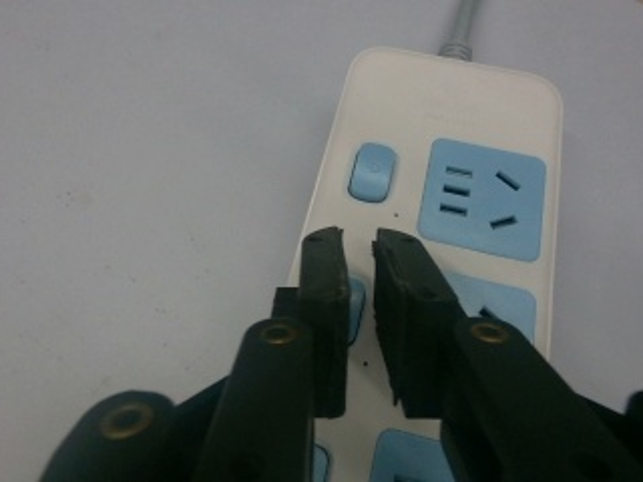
So how far is the surface at (477, 246) from the socket @ (487, 197) (millimeters)?
About 15 millimetres.
Give me the depth of the strip @ (487, 129). (Unit: millimeters)
About 133 millimetres.
Can you tell me which is farther away, the blue rocker switch @ (372, 171) or the surface at (270, 231)?
The surface at (270, 231).
Say which is nearer to the lens: the socket @ (487, 197) or the surface at (91, 119).
The socket @ (487, 197).
